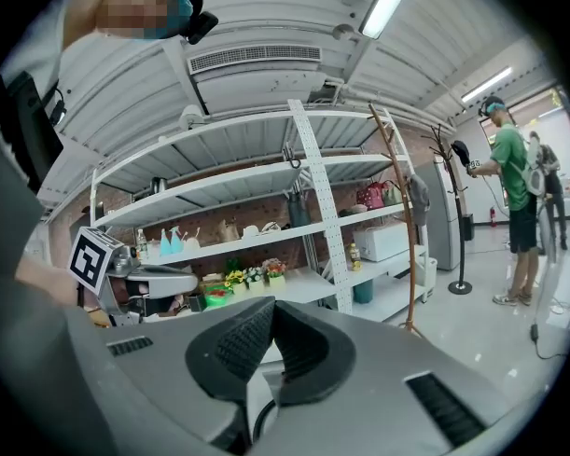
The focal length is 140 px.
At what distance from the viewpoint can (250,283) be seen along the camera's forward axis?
104.2cm

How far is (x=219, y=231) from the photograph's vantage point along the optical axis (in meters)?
1.163

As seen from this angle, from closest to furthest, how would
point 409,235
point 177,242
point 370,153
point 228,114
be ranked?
1. point 409,235
2. point 177,242
3. point 228,114
4. point 370,153

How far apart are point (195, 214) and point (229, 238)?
0.661 m

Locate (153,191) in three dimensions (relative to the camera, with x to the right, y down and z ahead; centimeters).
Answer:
(-98.5, -28.3, 80.6)

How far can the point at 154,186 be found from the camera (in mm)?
814

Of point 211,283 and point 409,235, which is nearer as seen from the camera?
point 409,235

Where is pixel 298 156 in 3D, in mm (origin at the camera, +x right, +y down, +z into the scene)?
(152, -813, 1503)

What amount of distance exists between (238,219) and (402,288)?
187.8cm

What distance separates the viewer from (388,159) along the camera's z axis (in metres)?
0.965

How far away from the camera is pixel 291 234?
83.0 centimetres

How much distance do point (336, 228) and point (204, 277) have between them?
1.263 metres

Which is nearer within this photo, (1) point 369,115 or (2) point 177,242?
(2) point 177,242

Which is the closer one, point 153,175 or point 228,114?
point 153,175

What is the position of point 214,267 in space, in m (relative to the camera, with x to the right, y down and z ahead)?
(-0.761, 0.421, 1.382)

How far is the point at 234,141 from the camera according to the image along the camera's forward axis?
1.055 meters

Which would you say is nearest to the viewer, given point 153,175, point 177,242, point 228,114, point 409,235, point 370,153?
point 409,235

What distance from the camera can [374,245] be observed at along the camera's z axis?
3.301 feet

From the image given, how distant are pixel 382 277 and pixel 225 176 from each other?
77.59 inches

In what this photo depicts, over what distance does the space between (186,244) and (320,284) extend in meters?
0.965

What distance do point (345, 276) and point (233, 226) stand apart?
898 mm

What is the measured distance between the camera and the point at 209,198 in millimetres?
1108

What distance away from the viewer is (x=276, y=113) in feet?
2.791
